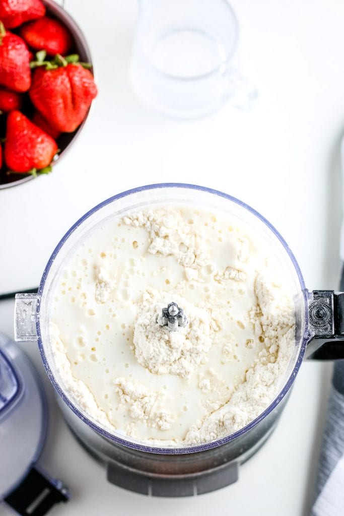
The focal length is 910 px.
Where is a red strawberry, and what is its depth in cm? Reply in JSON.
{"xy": [63, 93], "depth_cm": 68.2}
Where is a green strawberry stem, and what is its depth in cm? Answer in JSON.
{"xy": [57, 61], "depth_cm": 69.0}
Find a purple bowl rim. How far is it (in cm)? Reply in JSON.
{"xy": [197, 447], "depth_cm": 57.0}
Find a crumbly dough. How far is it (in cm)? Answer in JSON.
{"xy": [160, 358], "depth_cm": 57.9}
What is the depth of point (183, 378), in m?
0.58
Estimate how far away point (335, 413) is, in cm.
68.4
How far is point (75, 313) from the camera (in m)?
0.60
